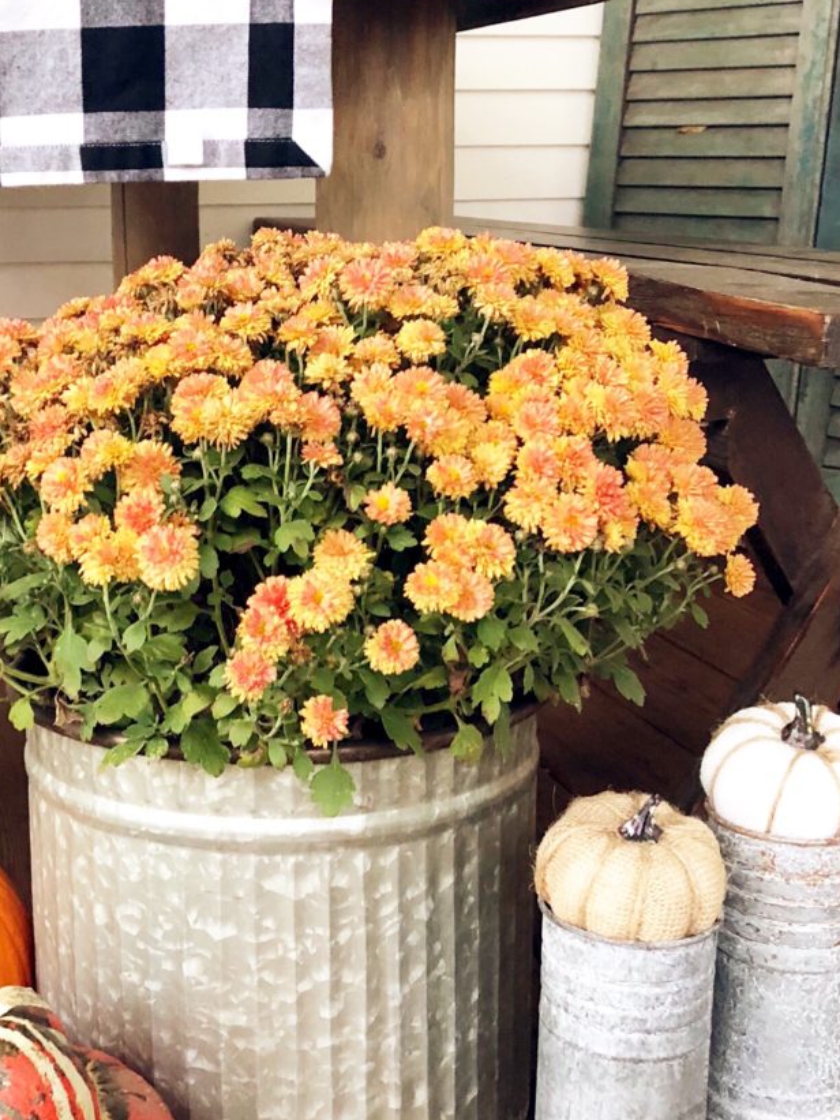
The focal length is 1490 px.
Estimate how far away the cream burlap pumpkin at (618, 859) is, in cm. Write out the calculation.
Endpoints: (533, 871), (726, 870)
Actual span ≈ 11.6 cm
Apparent span = √((726 − 533)² + (871 − 870)²) = 193 px
Depth = focal length × actual span ÷ apparent span = 1490 × 11.6 ÷ 193 = 89.6 cm
